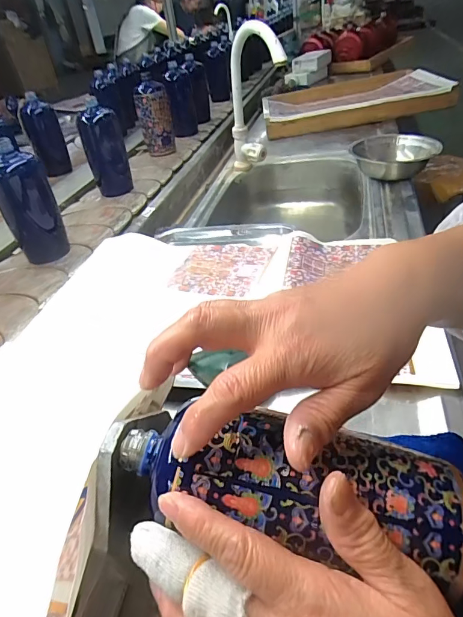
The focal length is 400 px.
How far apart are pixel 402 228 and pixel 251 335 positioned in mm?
523

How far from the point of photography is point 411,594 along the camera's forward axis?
0.17m

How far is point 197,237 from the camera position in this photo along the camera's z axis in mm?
699

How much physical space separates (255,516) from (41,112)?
1101 mm

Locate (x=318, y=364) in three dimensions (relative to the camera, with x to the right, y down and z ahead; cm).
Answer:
(4.2, 2.7, 19.4)

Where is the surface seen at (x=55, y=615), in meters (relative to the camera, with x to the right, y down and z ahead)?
(-0.096, 0.167, 0.220)

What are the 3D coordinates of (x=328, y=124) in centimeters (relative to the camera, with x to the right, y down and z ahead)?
(26.8, -50.7, 111.2)

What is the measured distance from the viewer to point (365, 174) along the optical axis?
79.0 centimetres

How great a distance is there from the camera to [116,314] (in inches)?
21.43

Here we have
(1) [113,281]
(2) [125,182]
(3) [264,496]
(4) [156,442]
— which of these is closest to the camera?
(3) [264,496]

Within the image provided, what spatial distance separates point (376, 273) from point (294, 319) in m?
0.06

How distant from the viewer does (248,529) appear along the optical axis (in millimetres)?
186

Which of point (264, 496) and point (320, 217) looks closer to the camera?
point (264, 496)

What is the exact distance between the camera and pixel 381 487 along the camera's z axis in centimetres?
20.1

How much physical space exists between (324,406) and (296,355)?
2.8 cm

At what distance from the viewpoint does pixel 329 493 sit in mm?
175

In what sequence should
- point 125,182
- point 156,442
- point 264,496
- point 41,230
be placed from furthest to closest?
1. point 125,182
2. point 41,230
3. point 156,442
4. point 264,496

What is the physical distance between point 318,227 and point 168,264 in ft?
1.47

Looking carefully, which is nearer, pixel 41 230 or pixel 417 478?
pixel 417 478

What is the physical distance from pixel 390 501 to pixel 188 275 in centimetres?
46.2

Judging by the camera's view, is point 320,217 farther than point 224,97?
No

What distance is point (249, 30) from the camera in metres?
0.77

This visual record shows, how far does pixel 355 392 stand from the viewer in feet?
0.64
